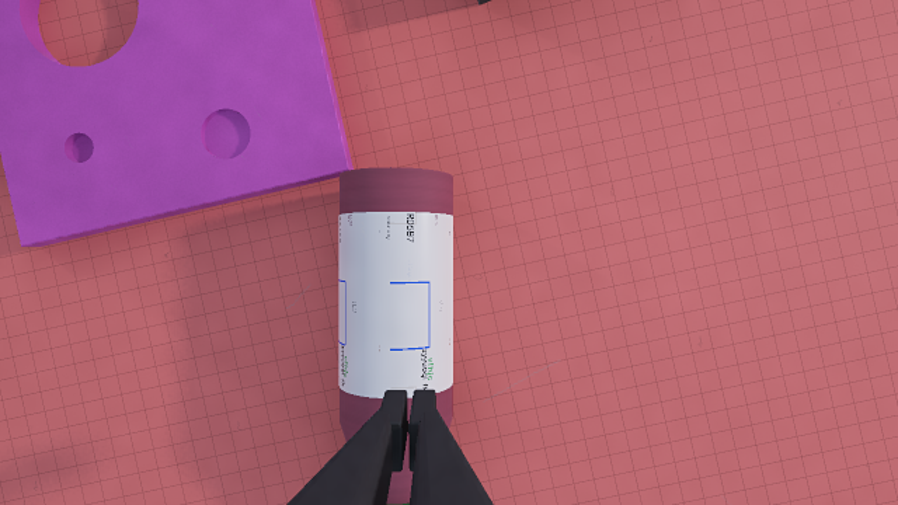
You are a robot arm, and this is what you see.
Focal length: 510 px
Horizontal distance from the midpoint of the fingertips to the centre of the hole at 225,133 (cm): 12.4 cm
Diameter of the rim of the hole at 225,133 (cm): 2.0 cm
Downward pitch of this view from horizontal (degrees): 89°
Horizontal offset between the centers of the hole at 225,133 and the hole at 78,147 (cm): 6.1 cm
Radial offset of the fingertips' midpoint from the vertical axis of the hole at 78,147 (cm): 16.7 cm
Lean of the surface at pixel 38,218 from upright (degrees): 90°
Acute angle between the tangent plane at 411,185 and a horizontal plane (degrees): 21°
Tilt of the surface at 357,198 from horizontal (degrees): 34°
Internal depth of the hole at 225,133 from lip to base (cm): 0.3 cm
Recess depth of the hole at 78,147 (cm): 0.4 cm
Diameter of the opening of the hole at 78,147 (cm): 1.2 cm
